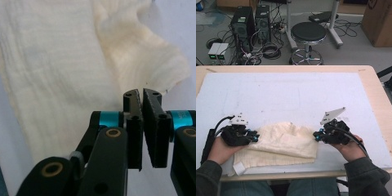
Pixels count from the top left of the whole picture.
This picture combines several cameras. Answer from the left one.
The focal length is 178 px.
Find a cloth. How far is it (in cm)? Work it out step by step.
Pixel: (72, 69)
Edges: (4, 83), (145, 26)
Size in the image = √((145 − 4)² + (83 − 26)²) = 152 px
True size ≈ 14.5 cm
Depth = focal length × true size / size in the image = 178 × 14.5 / 152 = 17.0 cm
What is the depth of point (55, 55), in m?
0.164
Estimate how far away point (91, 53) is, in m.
0.162
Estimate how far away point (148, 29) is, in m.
0.171
